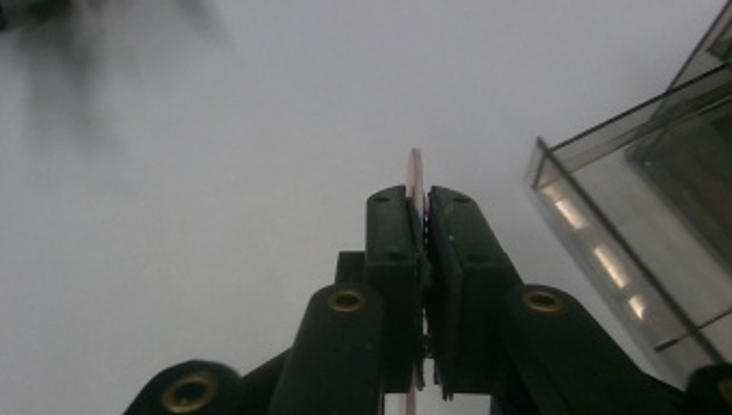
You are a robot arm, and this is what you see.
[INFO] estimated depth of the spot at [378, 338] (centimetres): 6.4
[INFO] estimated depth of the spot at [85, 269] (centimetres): 22.7
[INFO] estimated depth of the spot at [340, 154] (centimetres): 24.9
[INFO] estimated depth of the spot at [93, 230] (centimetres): 23.8
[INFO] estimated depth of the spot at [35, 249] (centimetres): 23.5
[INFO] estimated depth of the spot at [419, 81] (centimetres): 27.0
